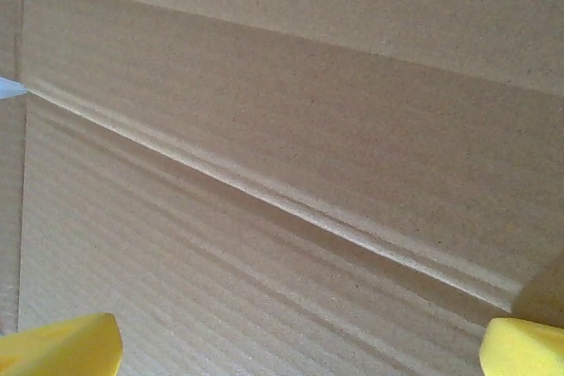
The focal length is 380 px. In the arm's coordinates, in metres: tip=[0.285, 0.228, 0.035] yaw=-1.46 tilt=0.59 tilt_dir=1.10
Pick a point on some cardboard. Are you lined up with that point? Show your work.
Cardboard: at (13, 34)
Going straight down, the gripper lands at: (342, 300)
Gap right in the image ≈ -0.176 m
Gap up in the image ≈ 0.102 m
Image right, in the arm's axes = (cos(yaw), sin(yaw)) = (cos(-1.46), sin(-1.46)) = (0.111, -0.994)
Image up, in the arm's axes = (-sin(yaw), cos(yaw)) = (0.994, 0.111)
Move = gap right × image right + gap up × image up = -0.176 × (0.111, -0.994) + 0.102 × (0.994, 0.111) = (0.082, 0.186) m
New position = tip + move = (0.285, 0.228) + (0.082, 0.186) = (0.367, 0.414) m
Length of the move = √(0.082² + 0.186²) = 0.203 m
Lined up (within 0.02 m)? 0.203 ≥ 0.02, so no
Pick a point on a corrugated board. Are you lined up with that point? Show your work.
Corrugated board: at (517, 21)
Going straight down, the gripper lands at: (342, 300)
Gap right in the image ≈ 0.043 m
Gap up in the image ≈ 0.075 m
Image right, in the arm's axes = (cos(yaw), sin(yaw)) = (cos(-1.46), sin(-1.46)) = (0.111, -0.994)
Image up, in the arm's axes = (-sin(yaw), cos(yaw)) = (0.994, 0.111)
Move = gap right × image right + gap up × image up = 0.043 × (0.111, -0.994) + 0.075 × (0.994, 0.111) = (0.079, -0.034) m
New position = tip + move = (0.285, 0.228) + (0.079, -0.034) = (0.364, 0.194) m
Length of the move = √(0.079² + (-0.034)²) = 0.086 m
Lined up (within 0.02 m)? 0.086 ≥ 0.02, so no
